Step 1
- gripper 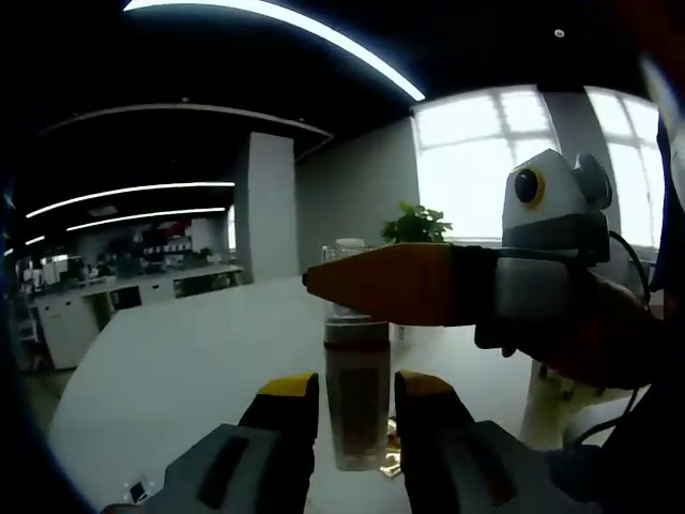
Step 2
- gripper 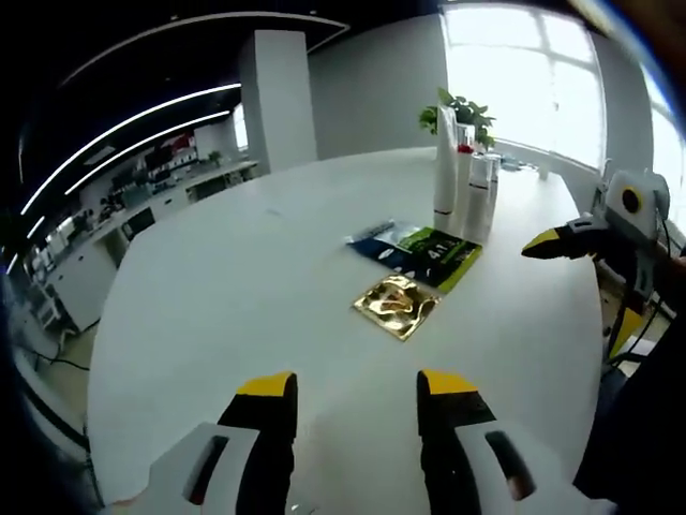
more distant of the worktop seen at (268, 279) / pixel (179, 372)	worktop seen at (268, 279)
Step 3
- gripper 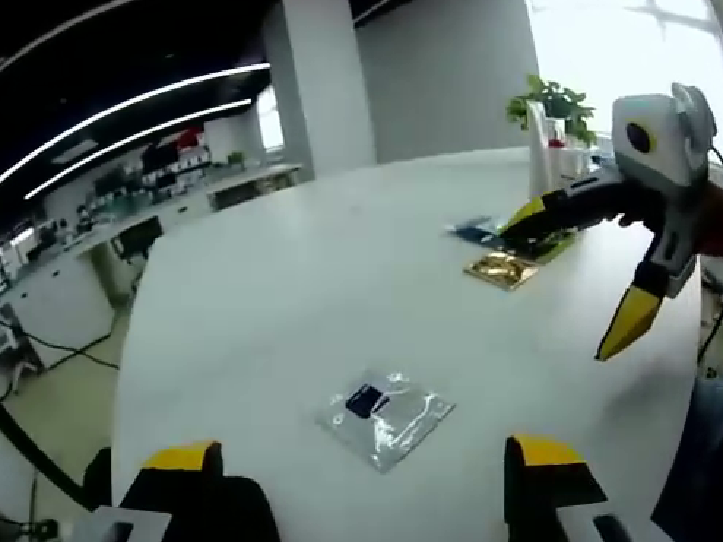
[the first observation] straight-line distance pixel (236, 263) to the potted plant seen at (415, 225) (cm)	277.0
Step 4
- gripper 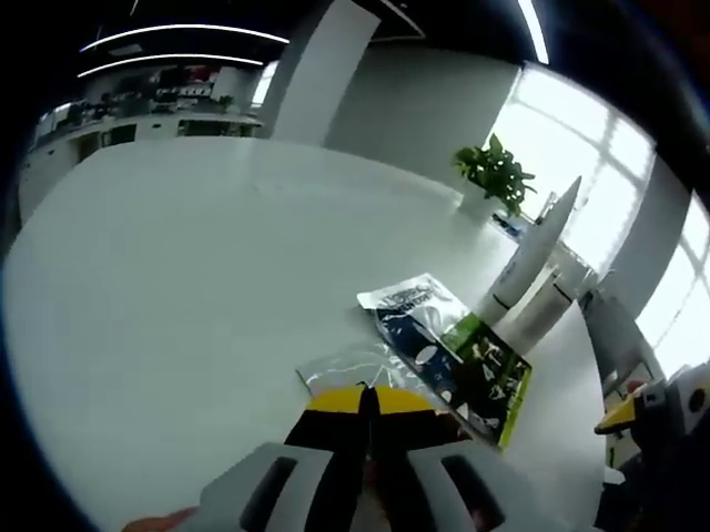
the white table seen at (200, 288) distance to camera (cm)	12.6
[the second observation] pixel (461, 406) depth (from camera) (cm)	7.4
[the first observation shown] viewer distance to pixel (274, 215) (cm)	279.6
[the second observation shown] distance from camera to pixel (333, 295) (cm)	22.3
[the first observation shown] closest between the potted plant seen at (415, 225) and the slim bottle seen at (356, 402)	slim bottle
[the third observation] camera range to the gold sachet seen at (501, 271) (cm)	29.4
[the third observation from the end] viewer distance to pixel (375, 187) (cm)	54.4
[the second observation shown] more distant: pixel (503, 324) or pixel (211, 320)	pixel (211, 320)
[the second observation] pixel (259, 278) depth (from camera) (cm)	25.6
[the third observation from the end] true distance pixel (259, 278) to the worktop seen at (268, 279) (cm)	1.3
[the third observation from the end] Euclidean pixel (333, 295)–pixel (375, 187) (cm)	40.5
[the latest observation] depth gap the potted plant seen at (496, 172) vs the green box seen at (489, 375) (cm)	58.6
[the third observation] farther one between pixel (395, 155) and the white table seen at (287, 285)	pixel (395, 155)
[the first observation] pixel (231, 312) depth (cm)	60.5
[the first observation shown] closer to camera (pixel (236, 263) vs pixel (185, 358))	pixel (185, 358)
